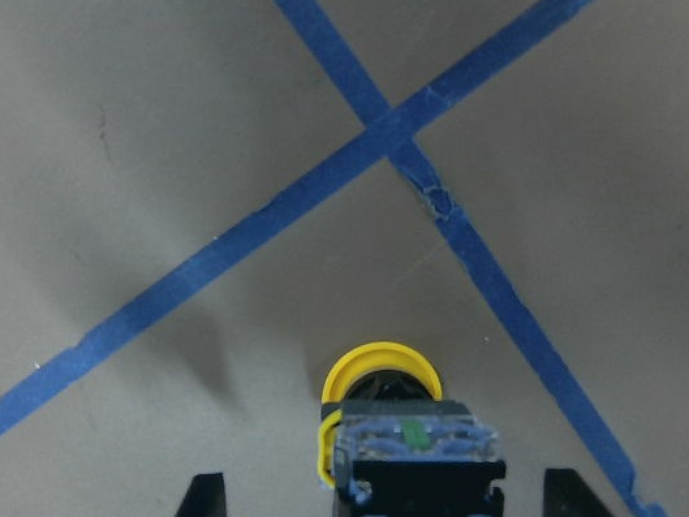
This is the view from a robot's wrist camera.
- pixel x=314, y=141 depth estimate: 7 in
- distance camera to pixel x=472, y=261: 7 in
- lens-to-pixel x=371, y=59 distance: 7 in
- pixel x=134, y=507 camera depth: 8 in
